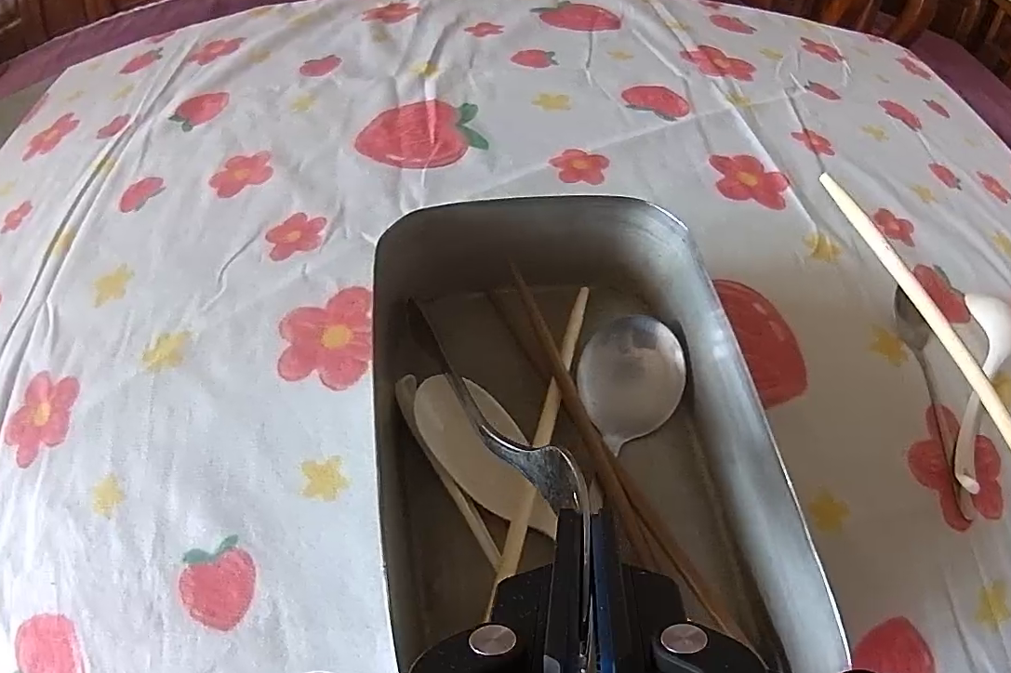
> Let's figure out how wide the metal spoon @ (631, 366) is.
About 4.5 cm.
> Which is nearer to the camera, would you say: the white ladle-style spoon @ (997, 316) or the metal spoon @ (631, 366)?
The metal spoon is the nearer one.
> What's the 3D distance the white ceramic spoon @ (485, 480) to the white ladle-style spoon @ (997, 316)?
The distance is about 30.3 cm.
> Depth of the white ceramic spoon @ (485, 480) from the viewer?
Depth: 19.6 cm.
